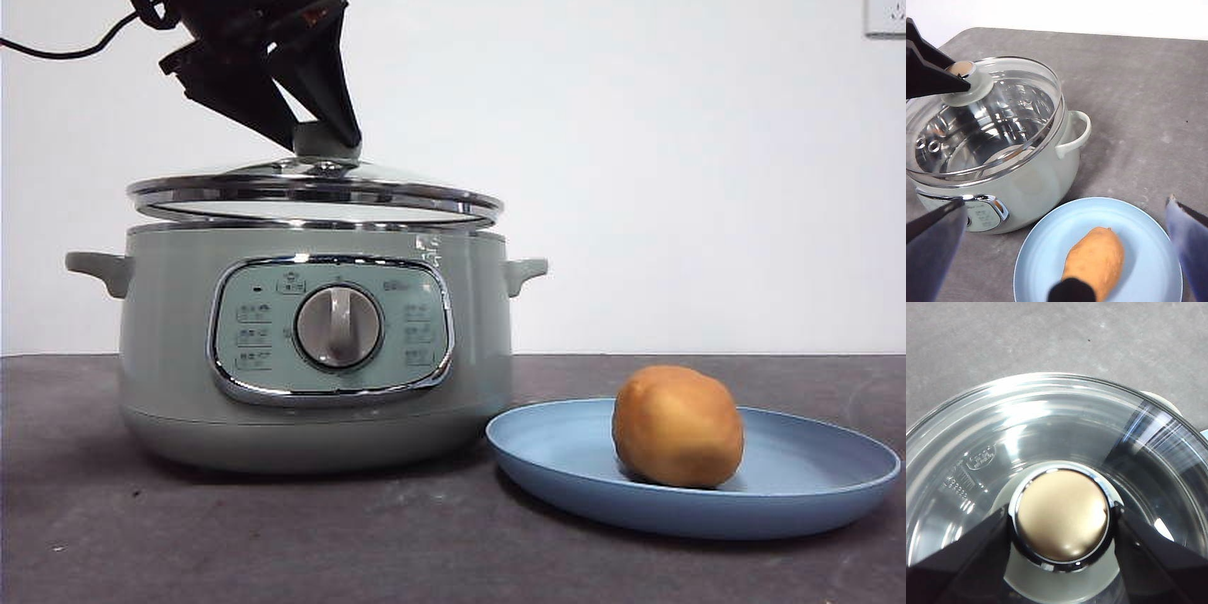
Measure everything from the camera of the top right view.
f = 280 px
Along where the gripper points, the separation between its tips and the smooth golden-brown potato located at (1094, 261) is 13.3 cm.
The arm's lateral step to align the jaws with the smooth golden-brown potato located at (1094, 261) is 3.1 cm right.
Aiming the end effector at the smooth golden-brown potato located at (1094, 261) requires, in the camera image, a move down.
